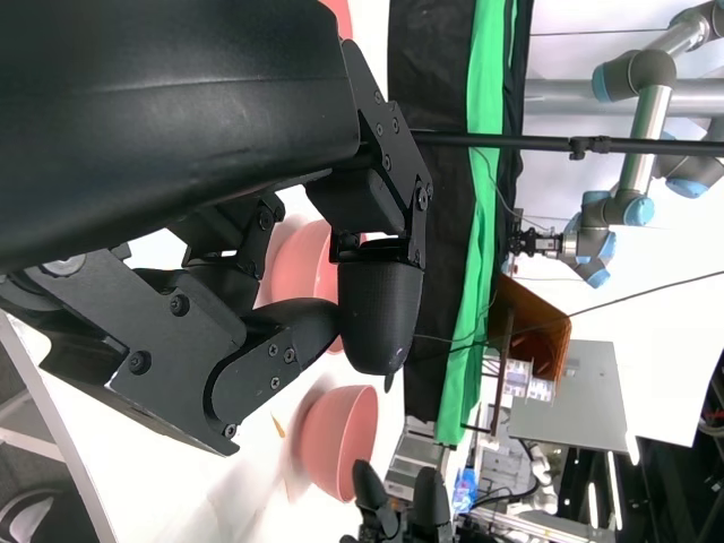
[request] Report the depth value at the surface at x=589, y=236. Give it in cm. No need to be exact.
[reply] 130 cm
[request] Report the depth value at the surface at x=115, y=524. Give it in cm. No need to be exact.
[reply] 25 cm
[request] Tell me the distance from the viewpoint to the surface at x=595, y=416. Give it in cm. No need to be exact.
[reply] 139 cm
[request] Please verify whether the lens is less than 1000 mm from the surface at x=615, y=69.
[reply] no
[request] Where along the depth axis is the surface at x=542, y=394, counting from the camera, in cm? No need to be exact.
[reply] 111 cm
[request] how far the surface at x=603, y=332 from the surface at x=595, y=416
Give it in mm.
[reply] 841 mm
